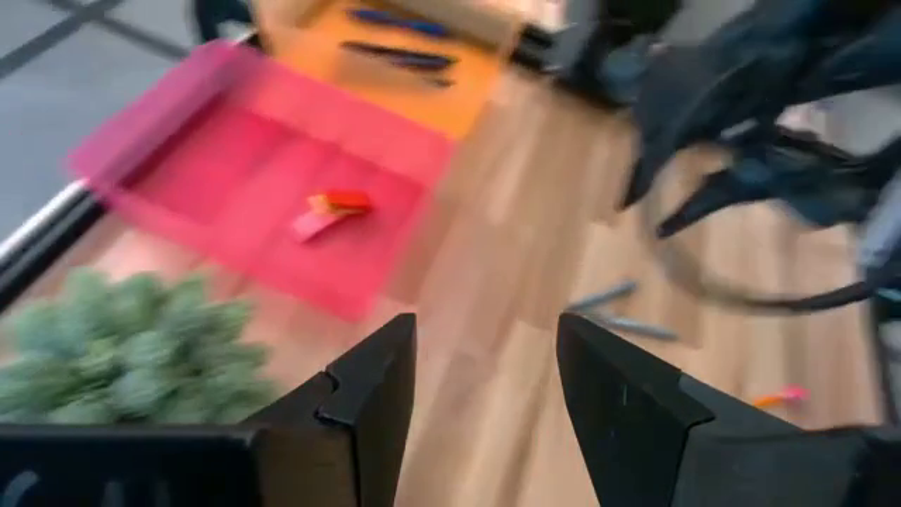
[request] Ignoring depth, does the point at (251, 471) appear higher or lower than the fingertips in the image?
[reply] lower
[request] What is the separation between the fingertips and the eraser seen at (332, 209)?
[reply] about 0.333 metres
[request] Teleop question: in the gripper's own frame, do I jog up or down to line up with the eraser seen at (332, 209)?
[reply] down
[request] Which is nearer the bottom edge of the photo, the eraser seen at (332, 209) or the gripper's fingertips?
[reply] the gripper's fingertips
